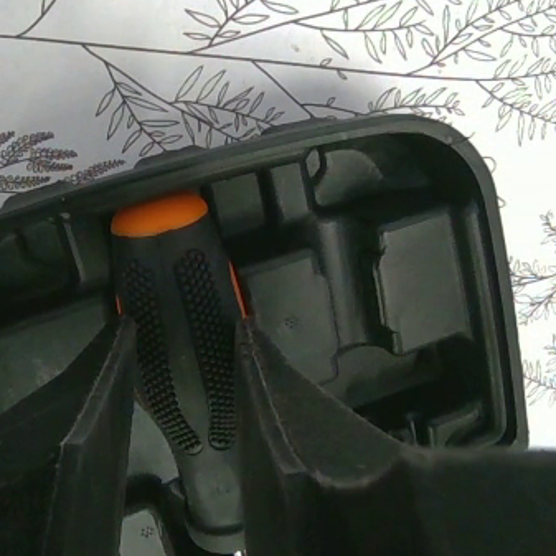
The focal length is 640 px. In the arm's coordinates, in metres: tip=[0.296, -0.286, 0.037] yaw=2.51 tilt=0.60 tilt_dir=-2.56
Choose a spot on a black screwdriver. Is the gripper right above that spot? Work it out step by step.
Black screwdriver: pixel (170, 282)
Spot straight below the gripper: (181, 331)
Gap right in the image: about -0.003 m
Gap up in the image: about 0.013 m
Image right, in the arm's axes = (cos(yaw), sin(yaw)) = (cos(2.51), sin(2.51)) = (-0.807, 0.590)
Image up, in the arm's axes = (-sin(yaw), cos(yaw)) = (-0.590, -0.807)
Move = gap right * image right + gap up * image up = -0.003 * (-0.807, 0.590) + 0.013 * (-0.590, -0.807) = (-0.005, -0.012) m
Goal = tip + move = (0.296, -0.286) + (-0.005, -0.012) = (0.291, -0.298) m
Length of the move = sqrt((-0.005)^2 + (-0.012)^2) = 0.013 m
Lined up (within 0.02 m)? 0.013 < 0.02, so yes
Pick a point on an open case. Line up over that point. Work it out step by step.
Open case: pixel (492, 325)
Spot straight below the gripper: (181, 331)
Gap right in the image: about 0.087 m
Gap up in the image: about -0.009 m
Image right, in the arm's axes = (cos(yaw), sin(yaw)) = (cos(2.51), sin(2.51)) = (-0.807, 0.590)
Image up, in the arm's axes = (-sin(yaw), cos(yaw)) = (-0.590, -0.807)
Move = gap right * image right + gap up * image up = 0.087 * (-0.807, 0.590) + (-0.009) * (-0.590, -0.807) = (-0.065, 0.059) m
Goal = tip + move = (0.296, -0.286) + (-0.065, 0.059) = (0.231, -0.227) m
Length of the move = sqrt((-0.065)^2 + 0.059^2) = 0.088 m
Lined up before the move (within 0.02 m)? 0.088 >= 0.02, so no
